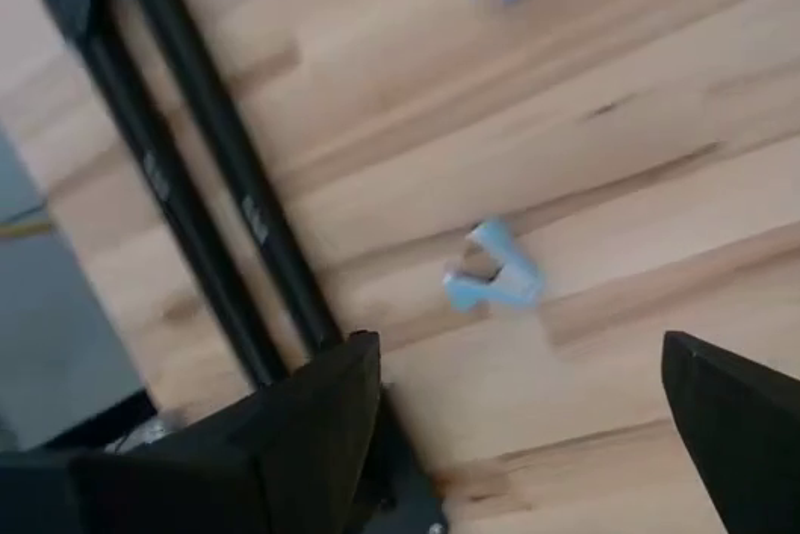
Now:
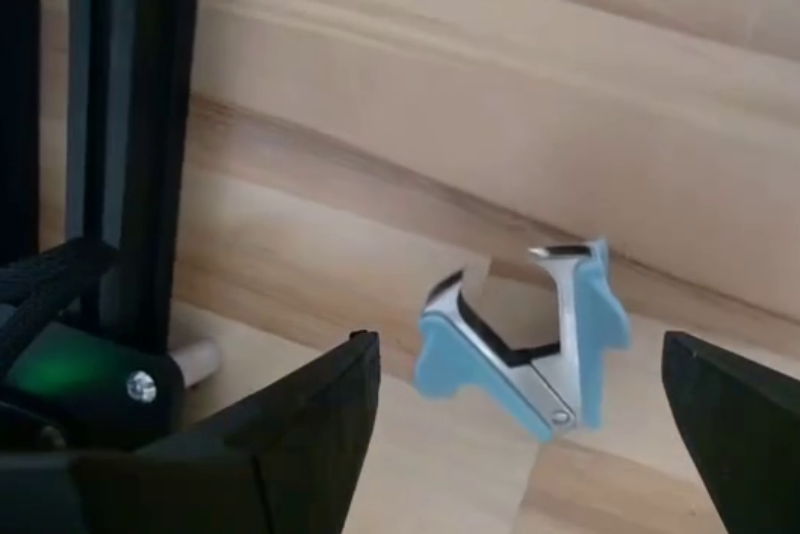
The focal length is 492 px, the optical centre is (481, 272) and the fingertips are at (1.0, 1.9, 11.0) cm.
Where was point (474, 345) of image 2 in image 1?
[468, 283]
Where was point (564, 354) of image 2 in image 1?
[505, 266]
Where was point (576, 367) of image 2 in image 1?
[515, 266]
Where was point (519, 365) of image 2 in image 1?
[491, 279]
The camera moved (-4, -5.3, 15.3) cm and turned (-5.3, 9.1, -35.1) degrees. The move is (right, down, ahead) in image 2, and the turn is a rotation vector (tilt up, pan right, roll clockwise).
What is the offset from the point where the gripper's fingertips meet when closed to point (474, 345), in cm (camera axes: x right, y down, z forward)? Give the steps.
Same point in image 1: (468, 283)
Lens distortion: small
Corrected for the turn = (468, 283) rotated by (5.3, -9.1, 35.1) degrees = (403, 207)
Disparity in y = 207 - 345 = -138 px
Pixels from centre = 207 - 272 = -65 px
Depth = (focal length × move down - pixels from centre × move ahead) / disparity = (492 × (-5.3) - (-65) × 15.3) / (-138) = (-2607.6 - (-994.5)) / (-138) = -1613.1 / (-138) = 11.7 cm
Right of the camera = (x - centre x) × depth / focal length = (474 - 481) × 11.7 / 492 = -0.2 cm
Down from the camera = (y - centre y) × depth / focal length = (345 - 272) × 11.7 / 492 = 1.7 cm
Offset = (right, down, depth) - fingertips = (-0.2, 1.7, 11.7) - (1.0, 1.9, 11.0) = (-1.2, -0.2, 0.7) cm
Would closing now pinch that exact spot? maybe
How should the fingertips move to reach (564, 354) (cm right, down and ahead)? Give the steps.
Same point in image 1: (505, 266)
Lens distortion: small
Corrected for the turn = (505, 266) rotated by (5.3, -9.1, 35.1) degrees = (444, 215)
Disparity in y = 215 - 354 = -139 px
Pixels from centre = 215 - 272 = -57 px
Depth = (focal length × move down - pixels from centre × move ahead) / disparity = (492 × (-5.3) - (-57) × 15.3) / (-139) = (-2607.6 - (-872.1)) / (-139) = -1735.5 / (-139) = 12.5 cm
Right of the camera = (x - centre x) × depth / focal length = (564 - 481) × 12.5 / 492 = 2.1 cm
Down from the camera = (y - centre y) × depth / focal length = (354 - 272) × 12.5 / 492 = 2.1 cm
Offset = (right, down, depth) - fingertips = (2.1, 2.1, 12.5) - (1.0, 1.9, 11.0) = (1.1, 0.2, 1.5) cm
Would closing now pinch that exact spot? maybe
